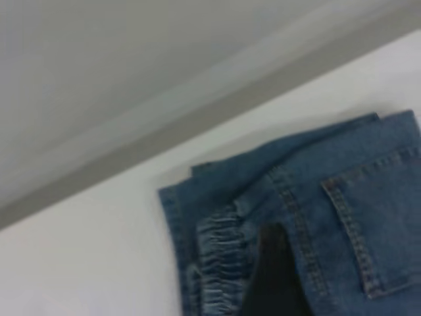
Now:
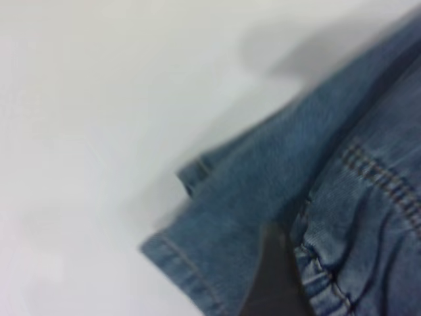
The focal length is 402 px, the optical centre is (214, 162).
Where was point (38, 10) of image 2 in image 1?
[287, 108]
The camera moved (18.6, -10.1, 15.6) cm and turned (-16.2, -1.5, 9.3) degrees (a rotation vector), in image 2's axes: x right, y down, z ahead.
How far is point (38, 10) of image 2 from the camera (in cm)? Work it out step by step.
In image 1: (287, 108)
Lens distortion: small
With the camera's turn undone = (287, 108) rotated by (16.2, 1.5, -9.3) degrees = (284, -29)
Disparity in x = 284 - 38 = 246 px
Pixels from centre = 284 - 214 = 70 px
Depth = (focal length × move right - pixels from centre × move ahead) / disparity = (402 × 18.6 - 70 × 15.6) / 246 = (7477.2 - 1092) / 246 = 6385.2 / 246 = 26.0 cm
